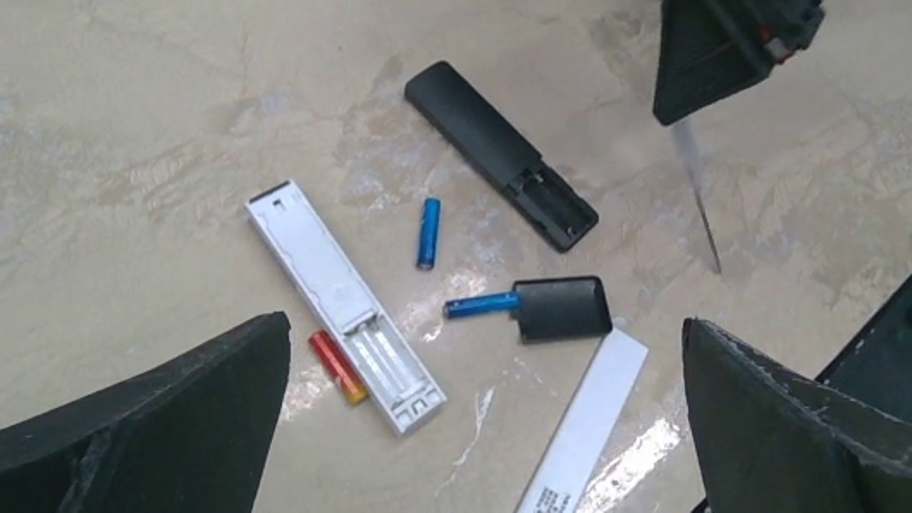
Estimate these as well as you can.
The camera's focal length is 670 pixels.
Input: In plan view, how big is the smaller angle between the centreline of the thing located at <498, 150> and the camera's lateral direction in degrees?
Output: 46
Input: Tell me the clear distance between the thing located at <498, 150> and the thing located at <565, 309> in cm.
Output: 1.7
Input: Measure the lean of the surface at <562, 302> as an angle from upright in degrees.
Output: 88
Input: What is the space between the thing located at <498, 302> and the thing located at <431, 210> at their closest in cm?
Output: 2.3
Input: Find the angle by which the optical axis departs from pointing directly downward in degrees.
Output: 24
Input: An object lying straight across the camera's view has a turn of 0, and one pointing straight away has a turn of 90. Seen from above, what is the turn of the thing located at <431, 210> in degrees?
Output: 85
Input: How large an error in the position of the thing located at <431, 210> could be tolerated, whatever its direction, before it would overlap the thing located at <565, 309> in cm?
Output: 4.9
